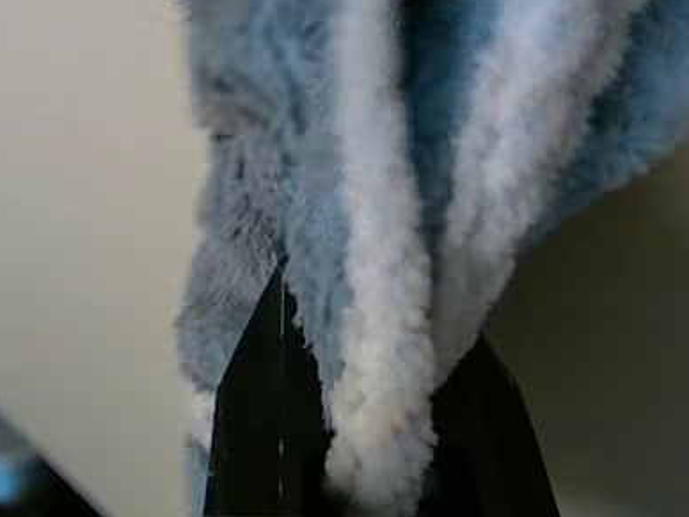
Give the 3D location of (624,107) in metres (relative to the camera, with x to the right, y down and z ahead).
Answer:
(0.040, -0.022, 0.103)

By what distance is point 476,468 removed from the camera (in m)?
0.081

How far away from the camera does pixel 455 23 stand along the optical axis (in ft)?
0.313

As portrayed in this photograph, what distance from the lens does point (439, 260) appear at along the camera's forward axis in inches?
3.52

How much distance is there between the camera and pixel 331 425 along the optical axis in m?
0.086

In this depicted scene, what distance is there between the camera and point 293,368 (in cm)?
9.4

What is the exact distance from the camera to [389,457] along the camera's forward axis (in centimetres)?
8.0

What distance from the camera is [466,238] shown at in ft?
0.295

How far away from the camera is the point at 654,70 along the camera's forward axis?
0.101m

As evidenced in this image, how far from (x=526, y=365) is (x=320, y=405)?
0.070 m

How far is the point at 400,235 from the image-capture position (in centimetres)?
8.4

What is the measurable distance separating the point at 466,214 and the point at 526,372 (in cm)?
6.7

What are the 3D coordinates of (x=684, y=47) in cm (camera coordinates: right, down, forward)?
(4.7, -3.0, 9.9)

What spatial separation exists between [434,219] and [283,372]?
28 millimetres

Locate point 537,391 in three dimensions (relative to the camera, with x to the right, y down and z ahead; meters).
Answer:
(0.039, 0.027, 0.146)
